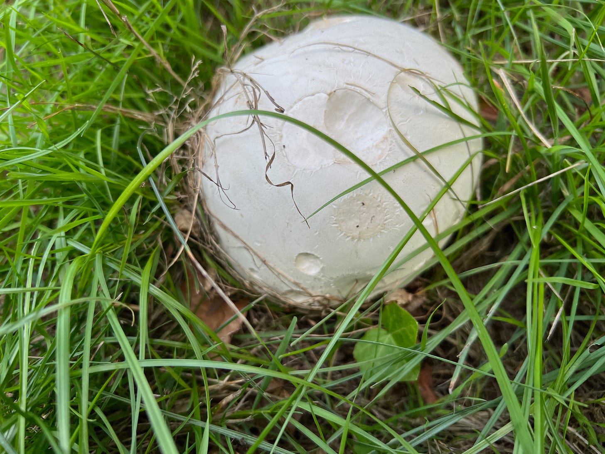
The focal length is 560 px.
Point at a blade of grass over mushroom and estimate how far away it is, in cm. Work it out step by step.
Position in the image: (403, 164)
Opposite edges: (306, 216), (505, 131)
Apparent size = √((505 − 306)² + (216 − 131)²) = 216 px
Real size ≈ 13.0 cm
Depth = focal length × real size ÷ apparent size = 560 × 13.0 ÷ 216 = 33.7 cm
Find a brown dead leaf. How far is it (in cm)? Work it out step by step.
Position in the image: (211, 307)
Opposite edges: (184, 279), (235, 332)
Apparent size = √((235 − 184)² + (332 − 279)²) = 74 px
Real size ≈ 5.7 cm
Depth = focal length × real size ÷ apparent size = 560 × 5.7 ÷ 74 = 43.1 cm
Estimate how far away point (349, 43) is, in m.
0.364
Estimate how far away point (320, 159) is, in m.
0.341
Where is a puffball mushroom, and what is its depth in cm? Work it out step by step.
Position in the image: (308, 171)
Opposite edges: (243, 278), (429, 38)
Apparent size = √((429 − 243)² + (278 − 38)²) = 304 px
Real size ≈ 19.3 cm
Depth = focal length × real size ÷ apparent size = 560 × 19.3 ÷ 304 = 35.6 cm
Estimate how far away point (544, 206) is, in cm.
42.2
